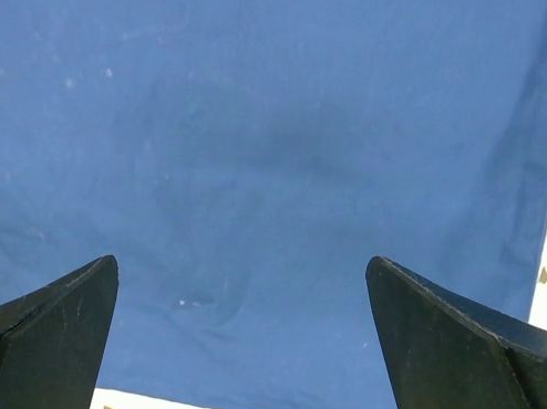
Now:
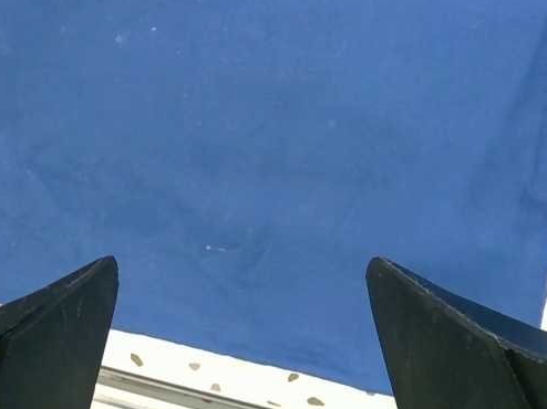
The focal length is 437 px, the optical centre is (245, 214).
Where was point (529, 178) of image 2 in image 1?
[509, 233]
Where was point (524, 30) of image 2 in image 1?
[507, 85]
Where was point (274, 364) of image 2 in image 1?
out of view
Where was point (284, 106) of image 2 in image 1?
[258, 159]
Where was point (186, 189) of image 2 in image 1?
[155, 245]
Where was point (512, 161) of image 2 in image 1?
[493, 216]
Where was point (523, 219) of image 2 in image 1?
[502, 272]
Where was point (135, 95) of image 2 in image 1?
[92, 146]
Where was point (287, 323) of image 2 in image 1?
[268, 374]
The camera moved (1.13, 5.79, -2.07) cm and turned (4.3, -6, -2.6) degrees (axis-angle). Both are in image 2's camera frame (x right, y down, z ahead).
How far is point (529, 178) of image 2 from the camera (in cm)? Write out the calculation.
Match in image 1: (509, 233)
Lens distortion: small
Corrected for the turn = (509, 233) rotated by (-4.3, 6, 2.6) degrees = (576, 283)
Shift in y = 283 − 178 = 105 px
Pixels from centre = 283 − 214 = 69 px
Depth = (focal length × move down − pixels from centre × move ahead) ÷ shift = (437 × 5.79 − 69 × (-2.07)) ÷ 105 = (2530.23 − (-142.83)) ÷ 105 = 2673.06 ÷ 105 = 25.5 cm
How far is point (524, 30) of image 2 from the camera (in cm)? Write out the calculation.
Match in image 1: (507, 85)
Lens distortion: small
Corrected for the turn = (507, 85) rotated by (-4.3, 6, 2.6) degrees = (573, 126)
Shift in y = 126 − 30 = 96 px
Pixels from centre = 126 − 214 = -88 px
Depth = (focal length × move down − pixels from centre × move ahead) ÷ shift = (437 × 5.79 − (-88) × (-2.07)) ÷ 96 = (2530.23 − 182.16) ÷ 96 = 2348.07 ÷ 96 = 24.5 cm
